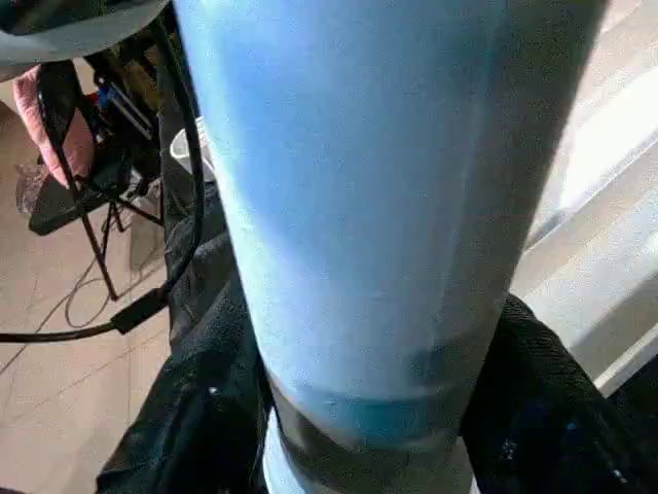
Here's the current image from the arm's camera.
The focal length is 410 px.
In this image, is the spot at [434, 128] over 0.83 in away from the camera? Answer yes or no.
Yes
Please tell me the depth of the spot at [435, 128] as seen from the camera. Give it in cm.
4.0 cm
